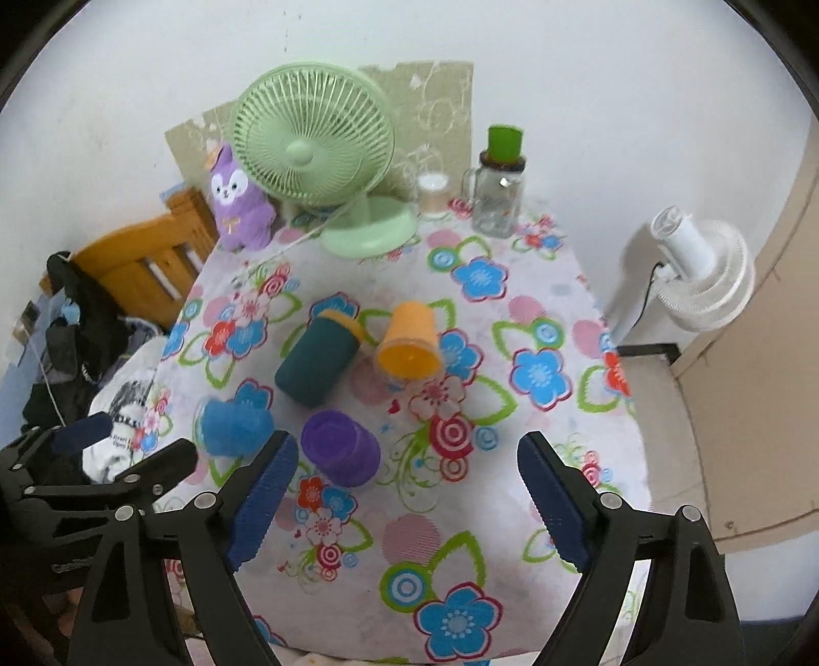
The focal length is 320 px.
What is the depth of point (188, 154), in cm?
43.7
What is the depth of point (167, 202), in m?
0.474
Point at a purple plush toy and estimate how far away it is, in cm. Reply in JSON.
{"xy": [243, 211], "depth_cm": 48.1}
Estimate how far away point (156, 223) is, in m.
0.516
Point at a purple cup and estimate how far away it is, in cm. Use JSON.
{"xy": [342, 449], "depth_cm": 25.4}
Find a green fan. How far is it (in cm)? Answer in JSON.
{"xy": [314, 132], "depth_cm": 28.0}
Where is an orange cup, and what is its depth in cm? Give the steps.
Pixel: (408, 352)
Edges: (398, 305), (413, 379)
Apparent span = sqrt((413 - 398)^2 + (379 - 305)^2) = 76 px
Real span ≈ 8.9 cm
Depth = focal length * real span / apparent span = 320 * 8.9 / 76 = 37.5 cm
